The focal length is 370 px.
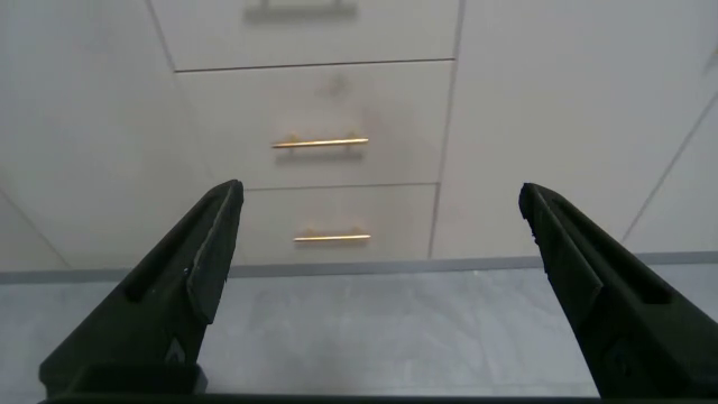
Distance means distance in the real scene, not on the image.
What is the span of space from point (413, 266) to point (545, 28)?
1.777ft

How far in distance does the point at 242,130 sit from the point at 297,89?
125 mm

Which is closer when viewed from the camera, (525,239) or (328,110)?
(328,110)

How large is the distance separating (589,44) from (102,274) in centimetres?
110.7

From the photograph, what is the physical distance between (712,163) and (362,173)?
25.15 inches

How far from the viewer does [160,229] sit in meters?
0.792

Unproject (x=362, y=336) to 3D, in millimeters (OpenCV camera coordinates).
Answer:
(11, 284, 770)

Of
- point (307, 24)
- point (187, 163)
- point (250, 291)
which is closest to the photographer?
point (307, 24)

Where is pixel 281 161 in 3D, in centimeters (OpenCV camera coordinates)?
(-13.6, -7.1, 65.4)

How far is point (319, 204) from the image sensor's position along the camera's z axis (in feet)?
2.405

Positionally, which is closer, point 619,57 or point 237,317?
point 619,57

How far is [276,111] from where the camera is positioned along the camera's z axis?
0.583m

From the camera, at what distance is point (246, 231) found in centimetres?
79.3

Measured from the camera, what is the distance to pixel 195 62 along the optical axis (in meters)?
0.526

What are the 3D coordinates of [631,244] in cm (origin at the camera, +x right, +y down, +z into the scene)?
(61.7, 9.8, 82.1)

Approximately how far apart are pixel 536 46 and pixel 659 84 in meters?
0.214

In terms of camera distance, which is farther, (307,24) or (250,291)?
(250,291)

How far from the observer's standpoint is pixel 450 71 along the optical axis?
534mm

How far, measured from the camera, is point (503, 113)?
1.916 ft

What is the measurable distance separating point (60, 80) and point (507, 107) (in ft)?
2.251

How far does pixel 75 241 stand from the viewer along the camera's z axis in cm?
83.3

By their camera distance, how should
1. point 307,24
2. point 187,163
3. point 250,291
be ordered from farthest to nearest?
point 250,291 → point 187,163 → point 307,24

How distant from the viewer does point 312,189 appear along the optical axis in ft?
2.299
